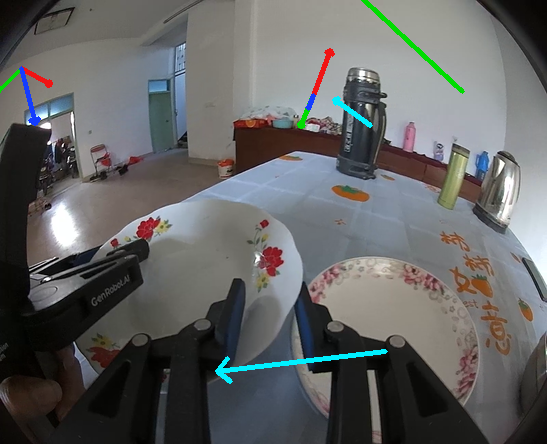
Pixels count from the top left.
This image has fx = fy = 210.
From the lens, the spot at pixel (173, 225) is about 0.19 meters away.
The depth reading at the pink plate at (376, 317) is 0.16 meters.
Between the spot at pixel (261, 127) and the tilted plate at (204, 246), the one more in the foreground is the tilted plate at (204, 246).
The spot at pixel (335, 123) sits 2.21 meters from the camera.
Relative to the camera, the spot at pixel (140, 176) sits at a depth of 3.30 meters.
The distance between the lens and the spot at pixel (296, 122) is 2.32 meters.
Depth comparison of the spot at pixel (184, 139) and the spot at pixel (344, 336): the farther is the spot at pixel (184, 139).
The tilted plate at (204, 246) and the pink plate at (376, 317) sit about 0.17 meters from each other.
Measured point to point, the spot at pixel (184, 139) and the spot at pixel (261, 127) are 3.87 meters apart.
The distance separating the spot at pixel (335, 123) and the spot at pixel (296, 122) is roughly 0.48 meters.
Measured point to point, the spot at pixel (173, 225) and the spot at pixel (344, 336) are 0.17 meters apart.
